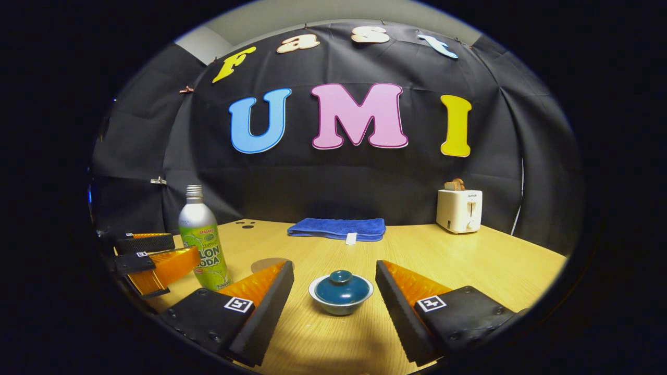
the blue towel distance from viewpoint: 22 in
